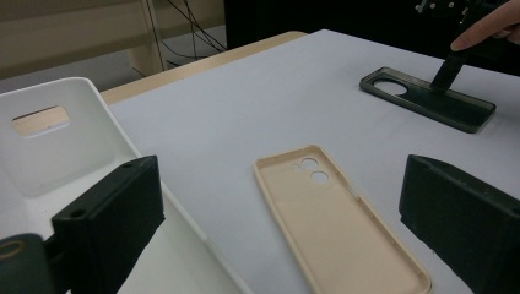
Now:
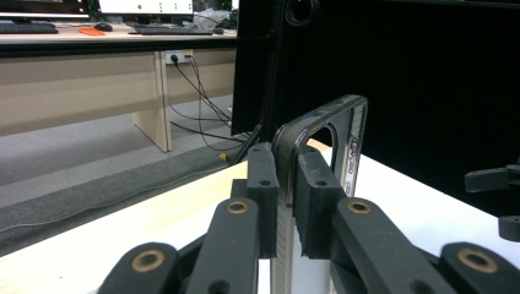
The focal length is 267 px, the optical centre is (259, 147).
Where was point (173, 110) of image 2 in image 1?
[168, 49]
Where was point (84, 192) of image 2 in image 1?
hidden
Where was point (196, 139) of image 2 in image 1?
hidden
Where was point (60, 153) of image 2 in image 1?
hidden
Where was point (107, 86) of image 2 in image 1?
[93, 20]
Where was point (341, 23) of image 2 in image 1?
out of view
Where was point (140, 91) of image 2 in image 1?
[129, 24]
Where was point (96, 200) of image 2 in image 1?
hidden
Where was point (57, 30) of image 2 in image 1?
out of view
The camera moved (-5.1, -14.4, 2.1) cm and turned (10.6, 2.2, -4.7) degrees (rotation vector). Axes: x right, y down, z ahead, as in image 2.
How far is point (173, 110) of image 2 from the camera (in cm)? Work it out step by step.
Match in image 1: (168, 49)
Lens distortion: small
With the camera's turn undone = (168, 49) rotated by (-10.6, -2.2, 4.7) degrees = (167, 94)
Shift in y = 94 - 110 = -16 px
Pixels from centre = 94 - 147 = -53 px
Depth = (focal length * move down - pixels from centre * move ahead) / shift = (267 * (-14.4) - (-53) * 2.1) / (-16) = (-3844.8 - (-111.3)) / (-16) = -3733.5 / (-16) = 233.3 cm
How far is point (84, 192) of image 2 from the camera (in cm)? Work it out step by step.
Match in image 1: hidden, so can't triangulate
Depth ≈ 143.3 cm
